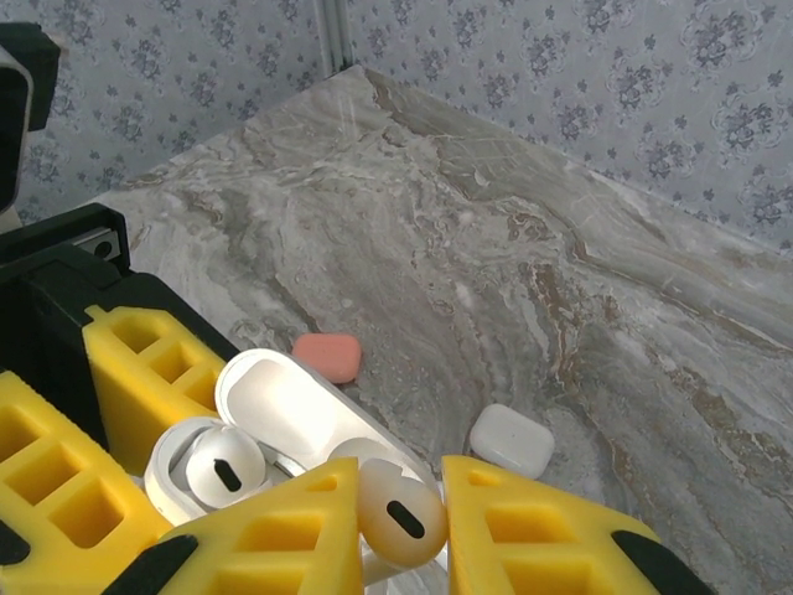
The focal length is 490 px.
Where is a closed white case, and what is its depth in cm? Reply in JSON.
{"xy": [511, 440], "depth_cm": 35.9}
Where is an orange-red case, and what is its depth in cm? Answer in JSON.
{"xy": [326, 357], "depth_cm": 41.2}
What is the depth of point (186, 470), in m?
0.098
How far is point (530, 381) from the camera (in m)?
0.412
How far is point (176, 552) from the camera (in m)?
0.061
